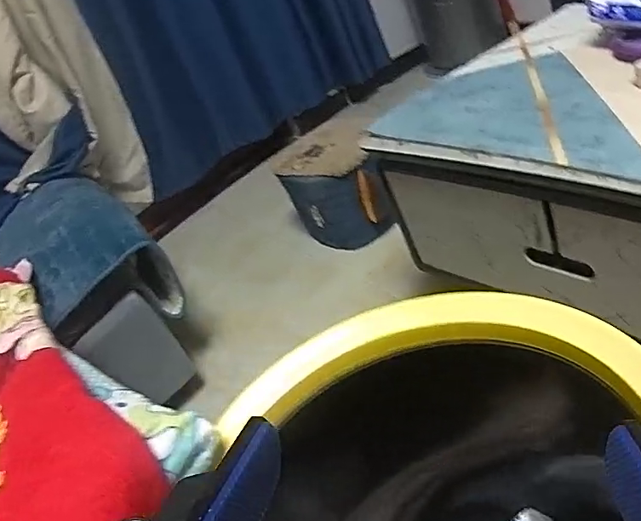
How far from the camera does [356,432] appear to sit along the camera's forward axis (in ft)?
1.080

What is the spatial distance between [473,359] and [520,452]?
0.088 meters

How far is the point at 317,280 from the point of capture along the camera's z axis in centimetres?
131.5

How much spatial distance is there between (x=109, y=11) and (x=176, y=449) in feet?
5.827

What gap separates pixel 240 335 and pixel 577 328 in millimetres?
1098

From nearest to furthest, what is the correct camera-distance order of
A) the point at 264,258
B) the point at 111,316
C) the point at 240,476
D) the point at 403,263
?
the point at 240,476 < the point at 111,316 < the point at 403,263 < the point at 264,258

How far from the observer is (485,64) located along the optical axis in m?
0.854

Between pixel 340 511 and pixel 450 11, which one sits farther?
pixel 450 11

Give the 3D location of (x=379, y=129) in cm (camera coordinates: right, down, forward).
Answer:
(8.4, -19.9, 77.7)

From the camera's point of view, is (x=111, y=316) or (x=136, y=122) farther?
(x=136, y=122)

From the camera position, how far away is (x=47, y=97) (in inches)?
57.73

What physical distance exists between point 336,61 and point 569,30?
4.554 ft

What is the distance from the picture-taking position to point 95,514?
211 millimetres

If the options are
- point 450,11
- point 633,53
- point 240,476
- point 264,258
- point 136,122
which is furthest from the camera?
point 450,11

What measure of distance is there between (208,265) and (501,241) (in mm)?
1135

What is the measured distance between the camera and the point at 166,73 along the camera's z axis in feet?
5.838

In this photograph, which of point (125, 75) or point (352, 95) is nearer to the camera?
point (125, 75)

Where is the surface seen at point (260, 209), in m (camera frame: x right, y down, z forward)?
(-0.212, -0.174, 1.796)

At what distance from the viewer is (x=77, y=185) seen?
1320 mm

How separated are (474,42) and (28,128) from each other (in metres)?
1.781

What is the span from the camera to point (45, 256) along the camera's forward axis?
0.956 metres

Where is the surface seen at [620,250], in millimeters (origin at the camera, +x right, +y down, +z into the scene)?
(332, -15, 516)

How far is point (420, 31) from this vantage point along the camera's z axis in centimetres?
230.6
